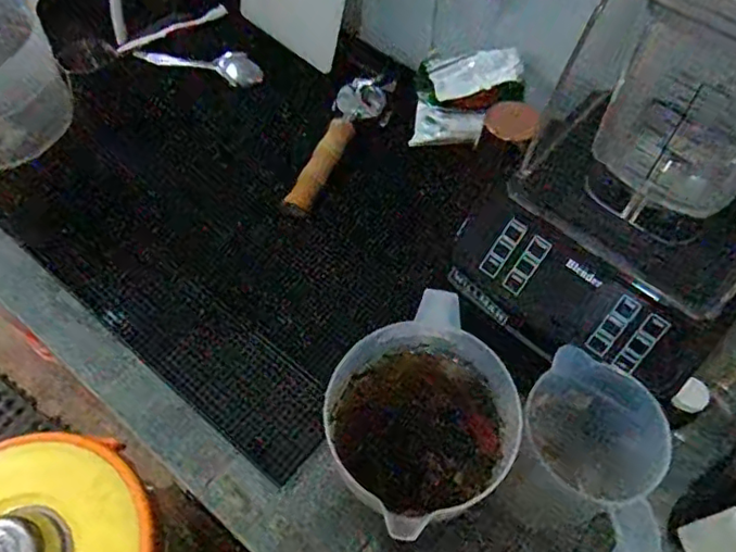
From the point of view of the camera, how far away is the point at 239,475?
23.81 inches

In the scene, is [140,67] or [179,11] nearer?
[140,67]

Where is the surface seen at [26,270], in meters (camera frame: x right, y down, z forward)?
(-0.456, -0.008, 0.823)

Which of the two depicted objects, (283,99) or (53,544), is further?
(283,99)

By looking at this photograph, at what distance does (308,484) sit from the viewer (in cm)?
60.1

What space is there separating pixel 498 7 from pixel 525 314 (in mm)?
403

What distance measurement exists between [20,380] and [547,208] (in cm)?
149.9

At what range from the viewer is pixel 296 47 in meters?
1.021

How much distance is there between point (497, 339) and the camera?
538 millimetres

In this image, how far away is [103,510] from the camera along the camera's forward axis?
2.323ft

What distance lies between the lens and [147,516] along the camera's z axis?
72.5cm

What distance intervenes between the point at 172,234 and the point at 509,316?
23.46 inches

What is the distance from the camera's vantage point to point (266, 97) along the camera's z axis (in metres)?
0.928

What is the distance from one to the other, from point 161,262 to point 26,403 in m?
0.897

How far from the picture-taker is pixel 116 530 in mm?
703

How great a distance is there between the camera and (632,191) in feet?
1.613

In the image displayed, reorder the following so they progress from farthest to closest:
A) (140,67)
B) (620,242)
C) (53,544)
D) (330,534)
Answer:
(140,67)
(53,544)
(330,534)
(620,242)

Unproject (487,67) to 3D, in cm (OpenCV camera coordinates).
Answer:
(13.9, -24.1, 71.6)

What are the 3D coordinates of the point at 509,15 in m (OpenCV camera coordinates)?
(0.167, -0.306, 0.726)

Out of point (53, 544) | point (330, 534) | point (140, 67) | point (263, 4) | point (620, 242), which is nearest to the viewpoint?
point (620, 242)

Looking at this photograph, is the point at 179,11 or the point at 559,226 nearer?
the point at 559,226

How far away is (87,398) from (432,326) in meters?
1.394

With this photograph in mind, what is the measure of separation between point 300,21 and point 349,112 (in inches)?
12.15
